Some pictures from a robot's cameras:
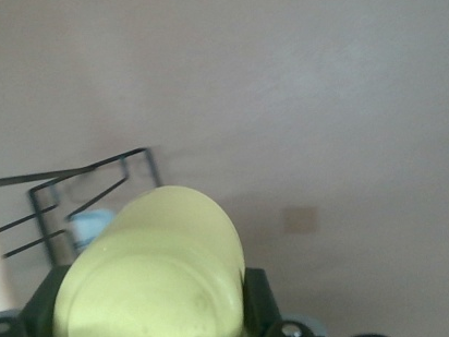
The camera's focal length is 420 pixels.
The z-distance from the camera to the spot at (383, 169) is 14.9 inches.
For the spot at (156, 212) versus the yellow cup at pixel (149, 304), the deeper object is the spot at (156, 212).
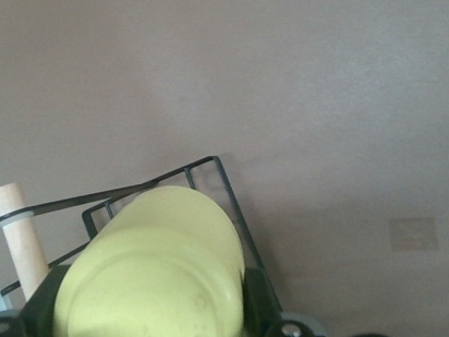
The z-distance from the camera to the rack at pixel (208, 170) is 13.7 inches.
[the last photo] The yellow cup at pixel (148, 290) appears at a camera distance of 4.8 inches.
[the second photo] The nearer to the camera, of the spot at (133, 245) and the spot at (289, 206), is the spot at (133, 245).
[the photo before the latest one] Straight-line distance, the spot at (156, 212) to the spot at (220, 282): 1.6 inches.
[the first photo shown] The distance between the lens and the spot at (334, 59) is 14.8 inches.
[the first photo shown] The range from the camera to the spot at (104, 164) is 15.9 inches.
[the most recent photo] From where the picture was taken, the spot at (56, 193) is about 14.9 inches away.
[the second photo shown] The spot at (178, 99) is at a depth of 13.8 inches.
